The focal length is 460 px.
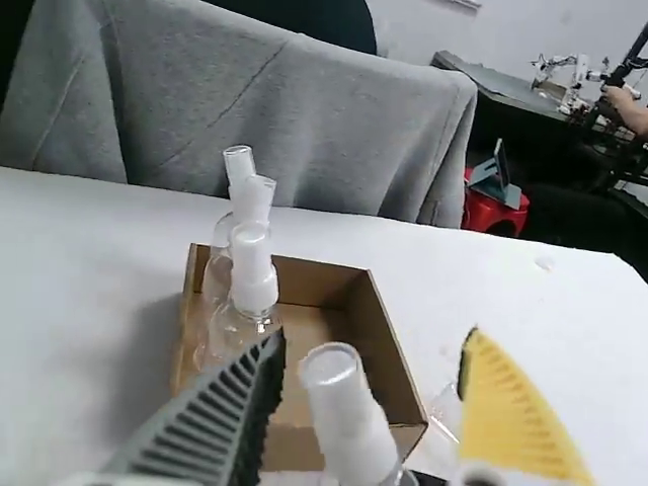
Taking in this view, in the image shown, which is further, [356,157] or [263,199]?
[356,157]

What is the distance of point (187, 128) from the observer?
45.0 centimetres

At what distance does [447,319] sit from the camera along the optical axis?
0.424m

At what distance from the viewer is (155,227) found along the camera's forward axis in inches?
16.28

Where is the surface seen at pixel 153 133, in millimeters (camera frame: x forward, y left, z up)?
(453, 170, 110)

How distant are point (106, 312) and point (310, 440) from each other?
6.70 inches

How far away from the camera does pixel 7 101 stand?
0.427m

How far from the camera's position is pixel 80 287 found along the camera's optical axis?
33.6 cm

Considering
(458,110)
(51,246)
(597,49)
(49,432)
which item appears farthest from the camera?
(597,49)

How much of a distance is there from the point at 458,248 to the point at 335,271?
0.216 metres

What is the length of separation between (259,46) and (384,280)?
24.6cm

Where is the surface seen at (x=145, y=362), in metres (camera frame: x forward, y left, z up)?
(0.301, 0.118, -0.078)

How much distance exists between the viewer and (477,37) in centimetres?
242.2

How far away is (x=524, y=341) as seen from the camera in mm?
429

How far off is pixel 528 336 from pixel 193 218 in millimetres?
339

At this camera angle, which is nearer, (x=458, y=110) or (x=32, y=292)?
(x=32, y=292)

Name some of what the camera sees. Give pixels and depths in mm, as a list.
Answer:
- grey cloth-covered chair (254, 111): 449 mm

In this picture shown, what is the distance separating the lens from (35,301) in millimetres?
316
